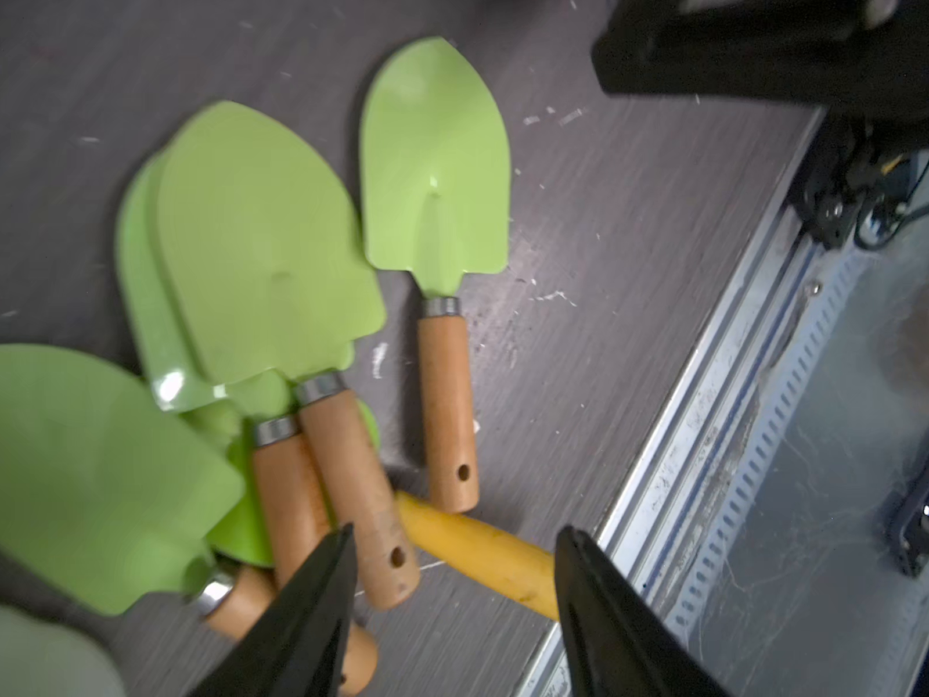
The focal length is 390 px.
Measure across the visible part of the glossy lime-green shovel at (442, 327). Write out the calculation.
Real size ~ 19.3 cm
Opposite edges: (430, 38), (450, 512)
Apparent size = sqrt((450 - 430)**2 + (512 - 38)**2) = 474 px
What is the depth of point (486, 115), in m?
0.184
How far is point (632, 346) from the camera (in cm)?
24.1
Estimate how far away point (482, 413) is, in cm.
20.5
